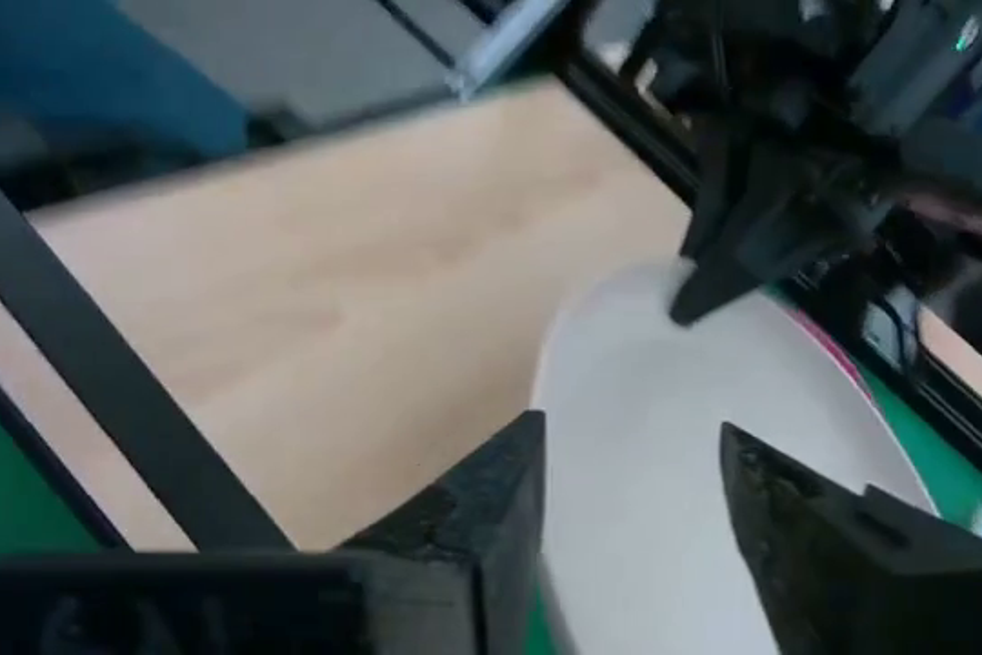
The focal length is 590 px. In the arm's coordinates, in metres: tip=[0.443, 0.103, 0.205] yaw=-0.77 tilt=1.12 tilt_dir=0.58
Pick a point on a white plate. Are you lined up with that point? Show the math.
White plate: pixel (644, 381)
Going straight down, the gripper lands at: (418, 640)
Error right in the picture ≈ 0.056 m
Error up in the picture ≈ 0.081 m
Picture right, in the arm's axes = (cos(yaw), sin(yaw)) = (cos(-0.77), sin(-0.77)) = (0.718, -0.696)
Picture up, in the arm's axes = (-sin(yaw), cos(yaw)) = (0.696, 0.718)
Move = error right × picture right + error up × picture up = 0.056 × (0.718, -0.696) + 0.081 × (0.696, 0.718) = (0.097, 0.019) m
New position = tip + move = (0.443, 0.103) + (0.097, 0.019) = (0.540, 0.122) m
Distance to move = √(0.097² + 0.019²) = 0.099 m
Lined up (within 0.02 m)? 0.099 ≥ 0.02, so no
